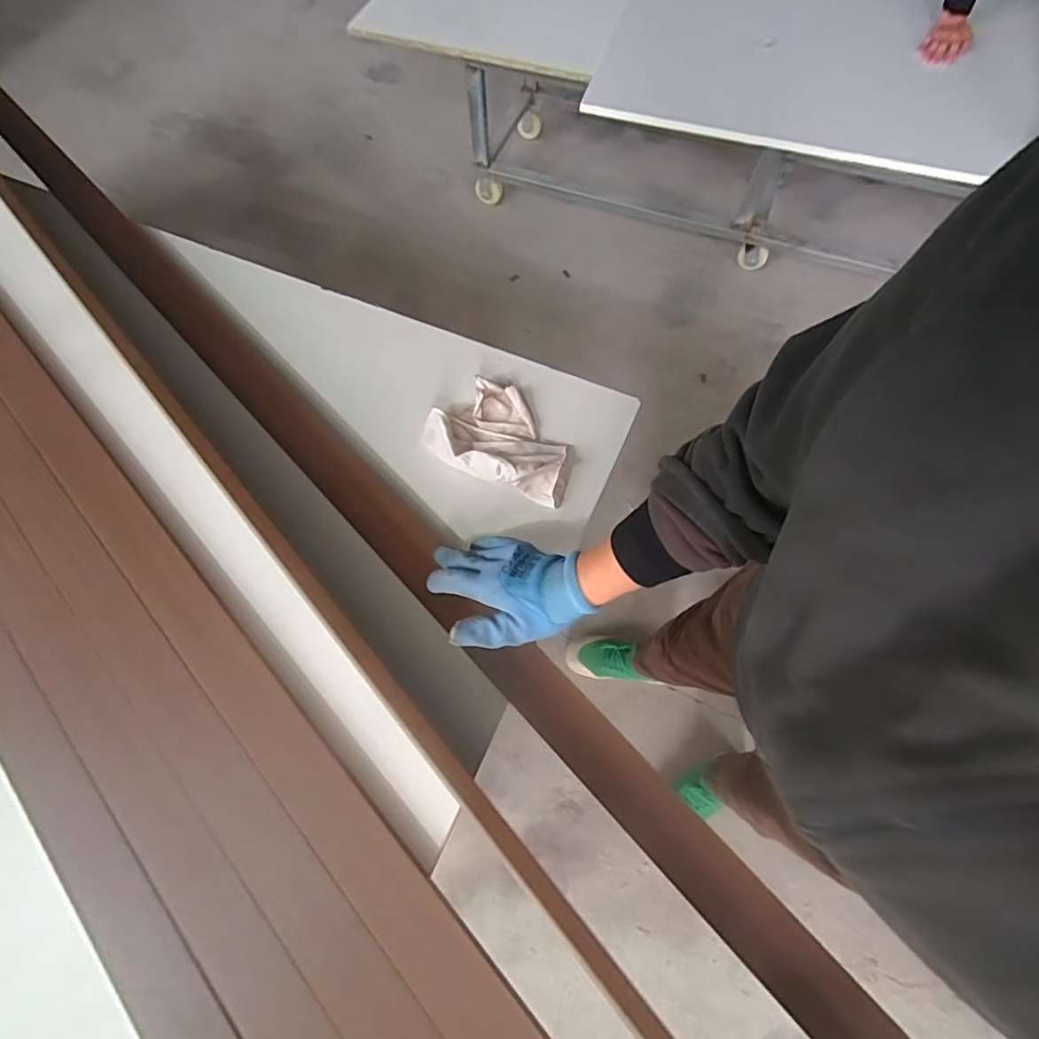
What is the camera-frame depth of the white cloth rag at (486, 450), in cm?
67.2
